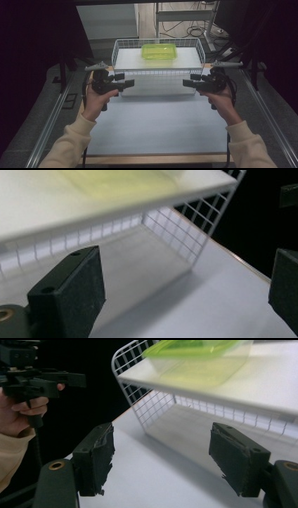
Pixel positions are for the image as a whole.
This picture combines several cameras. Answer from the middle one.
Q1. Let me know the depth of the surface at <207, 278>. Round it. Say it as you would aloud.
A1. Fifty-one centimetres

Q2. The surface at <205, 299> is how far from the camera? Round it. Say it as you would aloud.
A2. Forty-six centimetres

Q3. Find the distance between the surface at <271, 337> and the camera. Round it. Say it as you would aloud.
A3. Forty-three centimetres

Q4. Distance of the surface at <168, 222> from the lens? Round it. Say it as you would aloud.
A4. Sixty-three centimetres

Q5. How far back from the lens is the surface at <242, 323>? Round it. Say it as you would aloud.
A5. Forty-four centimetres

